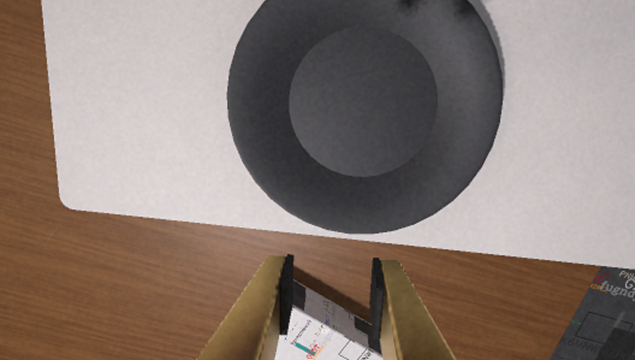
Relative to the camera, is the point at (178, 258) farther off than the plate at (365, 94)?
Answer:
Yes
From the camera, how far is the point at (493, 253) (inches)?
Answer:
Around 13.1 inches.
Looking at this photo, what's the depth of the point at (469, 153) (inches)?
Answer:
Approximately 11.6 inches.
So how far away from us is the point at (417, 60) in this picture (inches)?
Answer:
Depth: 11.4 inches.
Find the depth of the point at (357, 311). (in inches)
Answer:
The depth is 14.0 inches.
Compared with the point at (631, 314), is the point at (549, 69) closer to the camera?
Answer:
Yes
